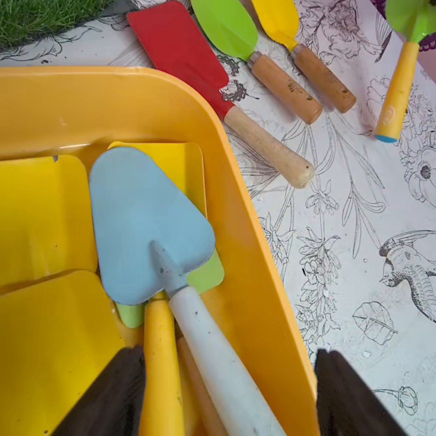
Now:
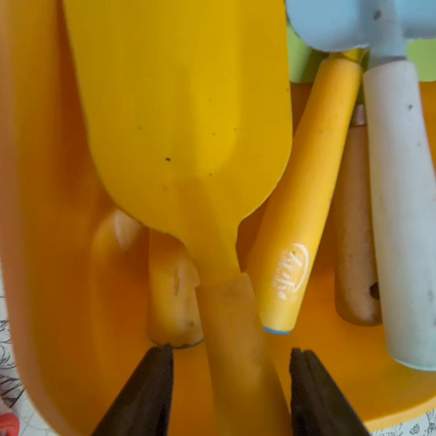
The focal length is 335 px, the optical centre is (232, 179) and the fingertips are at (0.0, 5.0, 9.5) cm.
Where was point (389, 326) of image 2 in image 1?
out of view
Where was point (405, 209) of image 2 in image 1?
[218, 379]
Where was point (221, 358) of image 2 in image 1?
out of view
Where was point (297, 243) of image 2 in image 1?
out of view
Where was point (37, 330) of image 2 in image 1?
out of view
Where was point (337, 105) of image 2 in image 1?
[158, 331]
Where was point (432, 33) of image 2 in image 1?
[199, 262]
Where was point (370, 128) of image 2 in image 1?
[184, 335]
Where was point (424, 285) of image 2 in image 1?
[249, 427]
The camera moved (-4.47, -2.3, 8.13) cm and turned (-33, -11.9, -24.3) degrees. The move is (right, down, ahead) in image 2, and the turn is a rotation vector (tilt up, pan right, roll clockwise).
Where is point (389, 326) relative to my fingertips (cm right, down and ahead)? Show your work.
Match in image 1: out of view, so can't triangulate
Depth ≈ 11.7 cm
Right of the camera ≈ 5.5 cm
Down from the camera ≈ 4.8 cm
Offset = (right, down, depth) - fingertips = (5.5, 4.8, 11.7) - (0.0, 5.0, 9.5) = (5.5, -0.2, 2.2) cm
Between the fingers? no
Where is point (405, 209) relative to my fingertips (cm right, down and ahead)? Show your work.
Match in image 1: (218, 379)
Lens distortion: small
Without the rotation = (218, 379) rotated by (33, 11.9, 24.3) degrees = (253, 165)
Disparity in x = 253 - 405 = -152 px
Pixels from centre = 253 - 232 = 21 px
Depth = (focal length * move right - pixels from centre * move ahead) / disparity = (335 * (-4.47) - 21 * 8.13) / (-152) = (-1497.45 - 170.73) / (-152) = -1668.18 / (-152) = 11.0 cm
Right of the camera = (x - centre x) * depth / focal length = (405 - 232) * 11.0 / 335 = 5.7 cm
Down from the camera = (y - centre y) * depth / focal length = (209 - 179) * 11.0 / 335 = 1.0 cm
Offset = (right, down, depth) - fingertips = (5.7, 1.0, 11.0) - (0.0, 5.0, 9.5) = (5.7, -4.0, 1.5) cm
Between the fingers? no
